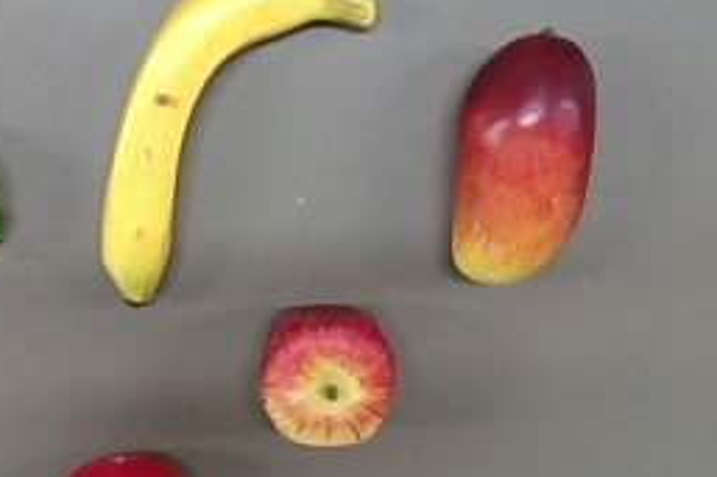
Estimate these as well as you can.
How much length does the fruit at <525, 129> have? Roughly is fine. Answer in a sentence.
I'd guess 11 centimeters.
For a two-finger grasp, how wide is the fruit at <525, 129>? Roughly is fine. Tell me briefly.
6 centimeters wide.
